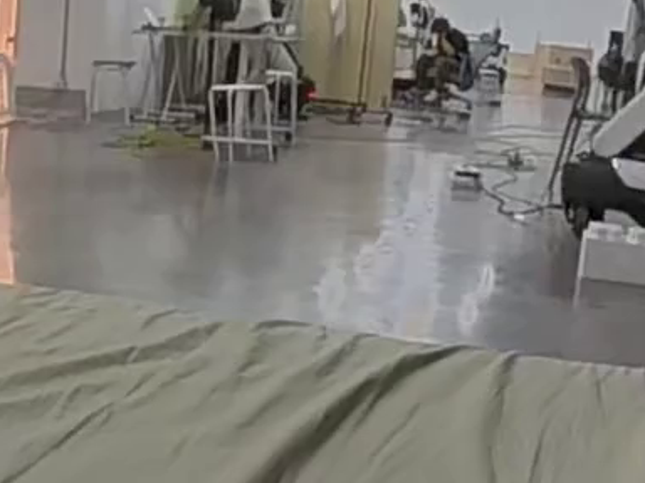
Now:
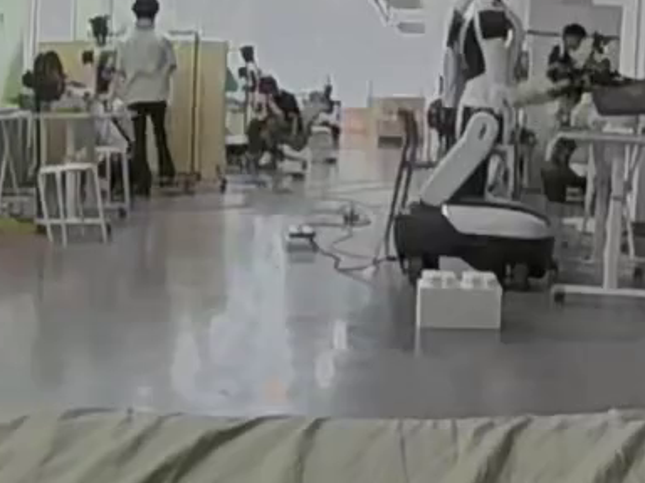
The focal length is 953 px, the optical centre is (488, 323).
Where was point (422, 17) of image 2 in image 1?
out of view
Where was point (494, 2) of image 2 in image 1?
out of view
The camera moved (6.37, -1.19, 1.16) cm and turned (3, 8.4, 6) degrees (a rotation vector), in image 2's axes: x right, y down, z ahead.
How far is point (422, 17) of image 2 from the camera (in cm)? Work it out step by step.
In image 1: out of view, so can't triangulate
Estimated depth ≈ 698.6 cm
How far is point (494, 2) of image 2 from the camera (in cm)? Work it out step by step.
In image 1: out of view, so can't triangulate
Estimated depth ≈ 401.6 cm
